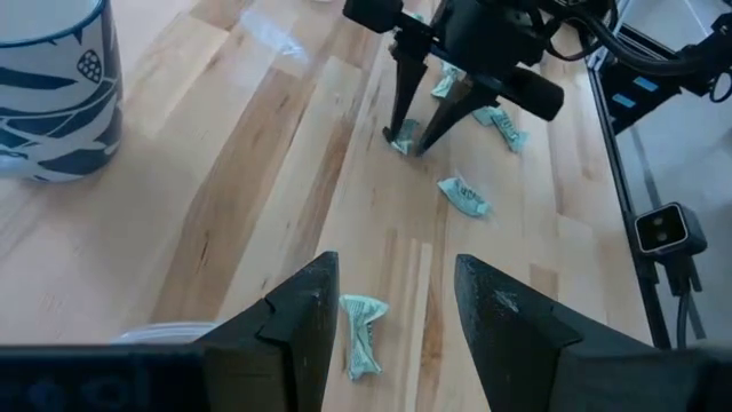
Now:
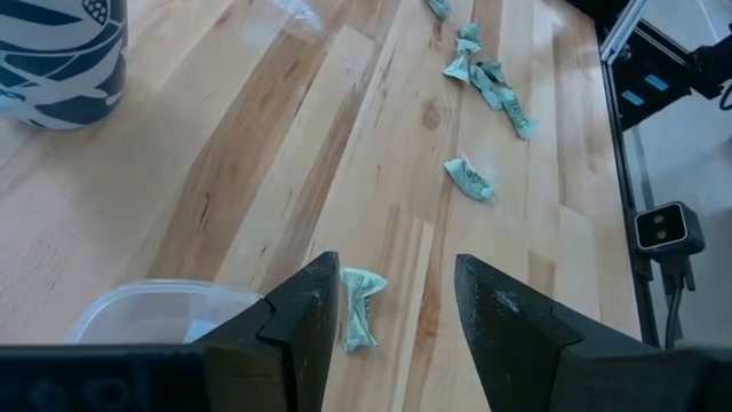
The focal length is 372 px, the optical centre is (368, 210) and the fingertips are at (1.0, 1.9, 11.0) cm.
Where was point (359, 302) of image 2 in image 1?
[361, 329]
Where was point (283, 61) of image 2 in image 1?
[273, 96]
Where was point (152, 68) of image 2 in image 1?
[148, 114]
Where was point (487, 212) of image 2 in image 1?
[485, 227]
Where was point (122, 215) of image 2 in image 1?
[125, 261]
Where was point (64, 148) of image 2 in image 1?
[67, 199]
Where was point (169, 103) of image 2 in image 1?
[166, 147]
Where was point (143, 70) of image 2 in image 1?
[139, 117]
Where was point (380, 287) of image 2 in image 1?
[381, 312]
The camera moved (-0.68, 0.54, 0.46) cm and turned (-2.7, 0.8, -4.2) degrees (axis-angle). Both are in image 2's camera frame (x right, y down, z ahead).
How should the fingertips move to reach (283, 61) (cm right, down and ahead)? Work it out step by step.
In image 1: (273, 96)
Lens distortion: small
With the camera's turn undone = (273, 96) rotated by (2.7, -0.8, 4.2) degrees = (275, 69)
Shift in x = 275 - 283 = -8 px, too small to triangulate
Depth ≈ 30.2 cm
Right of the camera = (x - centre x) · depth / focal length = (283 - 368) · 30.2 / 372 = -6.9 cm
Down from the camera = (y - centre y) · depth / focal length = (61 - 210) · 30.2 / 372 = -12.1 cm
Offset = (right, down, depth) - fingertips = (-6.9, -12.1, 30.2) - (1.0, 1.9, 11.0) = (-7.9, -14.0, 19.2) cm
Between the fingers? no
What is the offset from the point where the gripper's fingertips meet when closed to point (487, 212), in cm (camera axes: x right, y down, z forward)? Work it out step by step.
In image 1: (485, 227)
Lens distortion: small
With the camera's turn undone = (485, 227) rotated by (2.7, -0.8, 4.2) degrees = (478, 218)
Shift in x = 478 - 487 = -9 px, too small to triangulate
Depth ≈ 32.3 cm
Right of the camera = (x - centre x) · depth / focal length = (487 - 368) · 32.3 / 372 = 10.3 cm
Down from the camera = (y - centre y) · depth / focal length = (212 - 210) · 32.3 / 372 = 0.2 cm
Offset = (right, down, depth) - fingertips = (10.3, 0.2, 32.3) - (1.0, 1.9, 11.0) = (9.3, -1.7, 21.3) cm
Between the fingers? no
